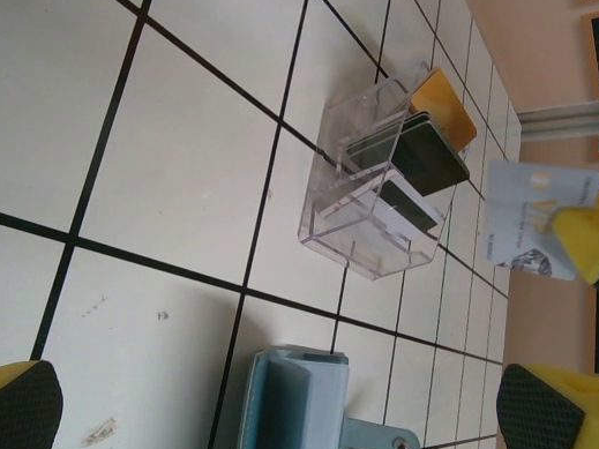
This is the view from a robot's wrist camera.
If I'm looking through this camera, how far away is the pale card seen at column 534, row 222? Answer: 27.0 cm
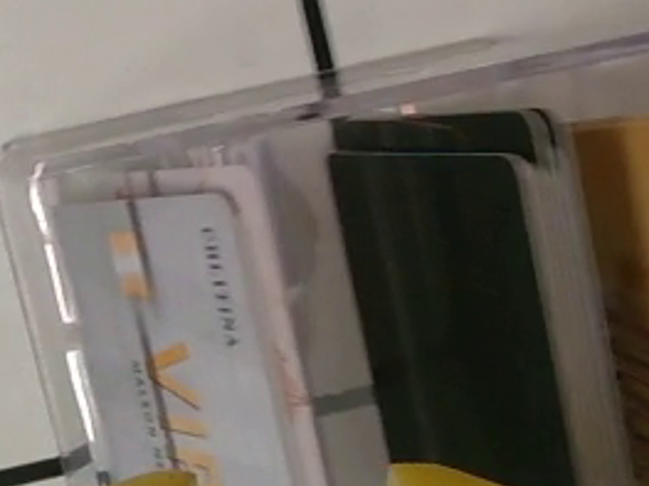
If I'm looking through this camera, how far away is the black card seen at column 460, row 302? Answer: 13.2 cm
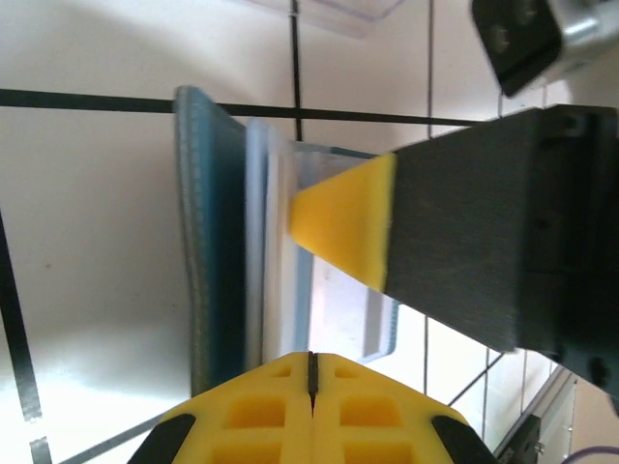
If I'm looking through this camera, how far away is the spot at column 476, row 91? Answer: 25.1 cm
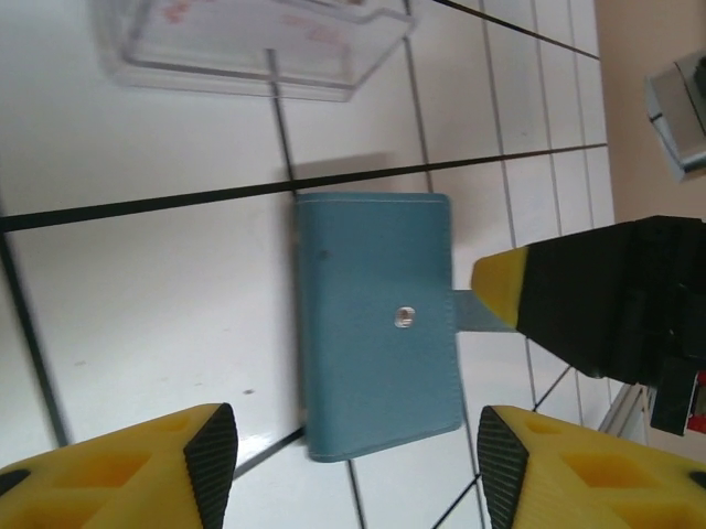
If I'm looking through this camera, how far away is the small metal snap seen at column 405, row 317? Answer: 18.3 cm
